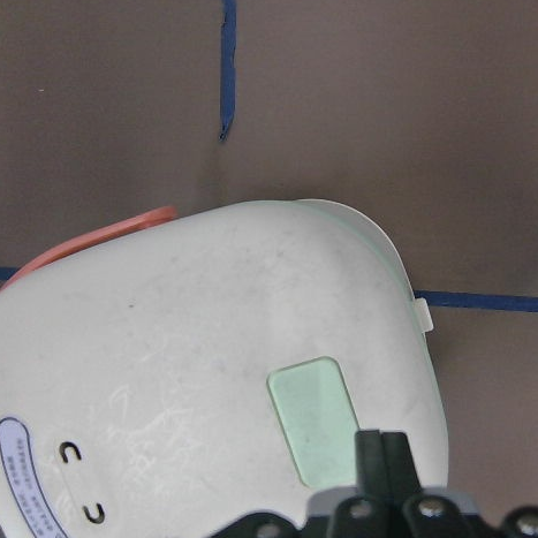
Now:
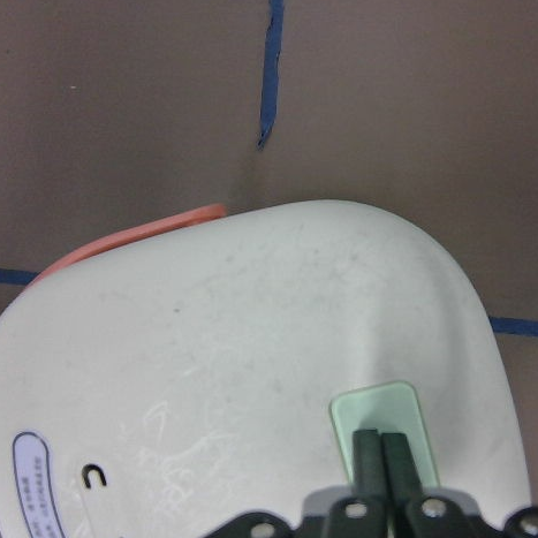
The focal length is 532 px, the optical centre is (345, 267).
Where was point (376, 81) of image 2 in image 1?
[329, 73]
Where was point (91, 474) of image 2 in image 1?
[67, 450]
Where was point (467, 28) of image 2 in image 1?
[412, 18]
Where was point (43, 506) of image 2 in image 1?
[27, 480]
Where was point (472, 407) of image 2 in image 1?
[392, 378]
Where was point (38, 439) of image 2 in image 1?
[19, 423]
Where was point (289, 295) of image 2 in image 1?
[227, 288]
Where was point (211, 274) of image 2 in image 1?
[158, 273]
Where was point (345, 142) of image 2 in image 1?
[303, 133]
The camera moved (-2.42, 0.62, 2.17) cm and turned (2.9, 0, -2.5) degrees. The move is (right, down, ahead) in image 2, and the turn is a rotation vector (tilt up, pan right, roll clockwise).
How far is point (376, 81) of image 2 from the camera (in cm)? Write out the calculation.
Same point in image 1: (329, 73)
Lens distortion: small
With the camera's turn undone = (329, 73) rotated by (-2.9, 0, 2.5) degrees = (337, 102)
Disparity in x = 337 - 376 = -39 px
Pixels from centre = 337 - 345 = -8 px
Depth = (focal length * move right - pixels from centre * move ahead) / disparity = (532 * (-2.42) - (-8) * 2.17) / (-39) = (-1287.44 - (-17.36)) / (-39) = -1270.08 / (-39) = 32.6 cm
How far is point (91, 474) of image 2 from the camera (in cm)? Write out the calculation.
Same point in image 1: (67, 450)
Lens distortion: small
With the camera's turn undone = (67, 450) rotated by (-2.9, 0, 2.5) degrees = (53, 468)
Disparity in x = 53 - 91 = -38 px
Pixels from centre = 53 - 345 = -292 px
Depth = (focal length * move right - pixels from centre * move ahead) / disparity = (532 * (-2.42) - (-292) * 2.17) / (-38) = (-1287.44 - (-633.64)) / (-38) = -653.8 / (-38) = 17.2 cm
